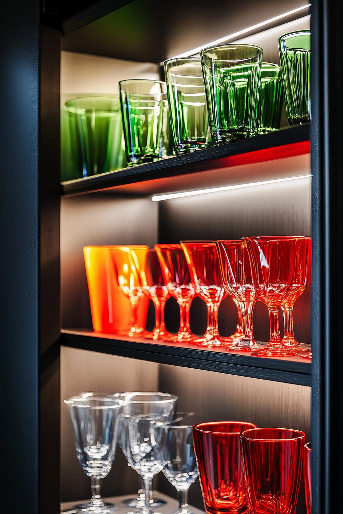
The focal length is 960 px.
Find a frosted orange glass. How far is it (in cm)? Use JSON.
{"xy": [110, 291], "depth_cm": 147.7}
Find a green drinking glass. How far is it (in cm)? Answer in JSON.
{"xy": [232, 90], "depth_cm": 116.9}
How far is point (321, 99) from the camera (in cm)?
98.2
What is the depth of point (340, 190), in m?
0.979
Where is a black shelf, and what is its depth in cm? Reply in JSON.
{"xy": [192, 356], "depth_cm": 118.4}
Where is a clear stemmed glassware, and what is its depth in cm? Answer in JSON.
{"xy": [273, 282], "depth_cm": 113.2}
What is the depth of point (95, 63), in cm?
154.8
